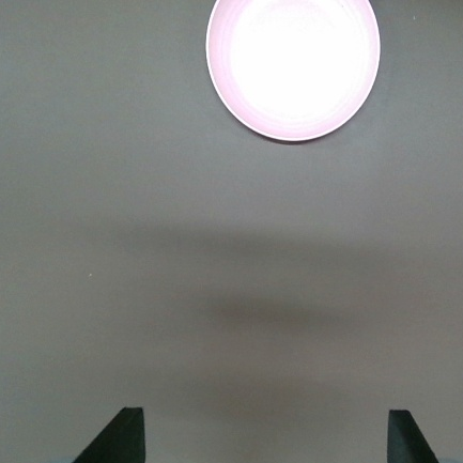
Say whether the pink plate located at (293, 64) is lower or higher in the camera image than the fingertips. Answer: higher
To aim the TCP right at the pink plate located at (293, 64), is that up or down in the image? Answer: up
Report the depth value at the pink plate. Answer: ~49 cm
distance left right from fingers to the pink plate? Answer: right by 1 cm
